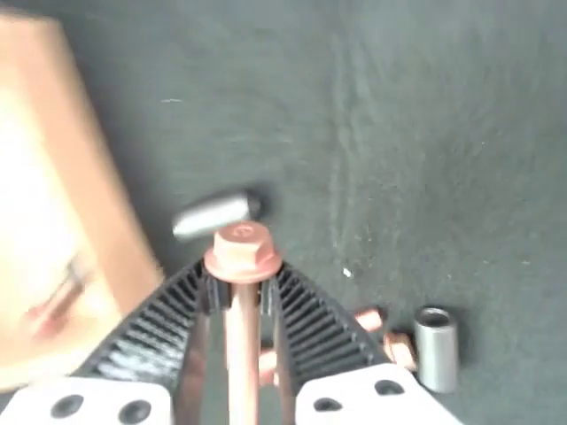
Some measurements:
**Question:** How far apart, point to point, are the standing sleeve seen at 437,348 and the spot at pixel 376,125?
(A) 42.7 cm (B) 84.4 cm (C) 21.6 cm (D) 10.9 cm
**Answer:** (D)

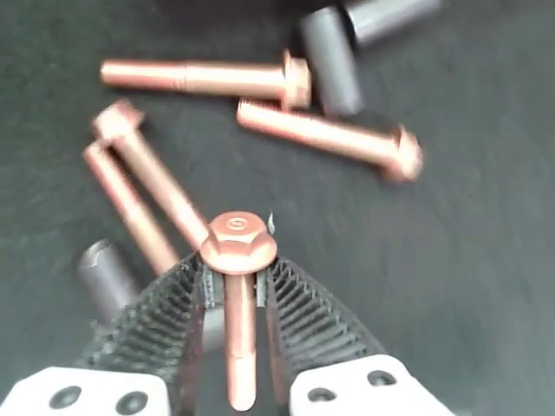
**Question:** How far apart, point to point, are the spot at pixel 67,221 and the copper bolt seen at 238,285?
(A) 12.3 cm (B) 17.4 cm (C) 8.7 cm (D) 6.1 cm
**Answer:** (C)

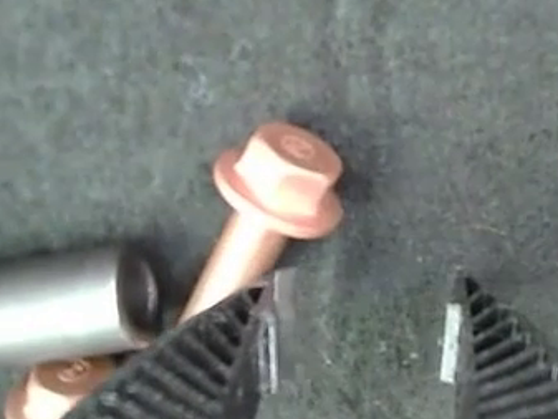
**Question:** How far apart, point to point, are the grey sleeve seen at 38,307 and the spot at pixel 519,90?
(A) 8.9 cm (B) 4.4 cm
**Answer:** (A)

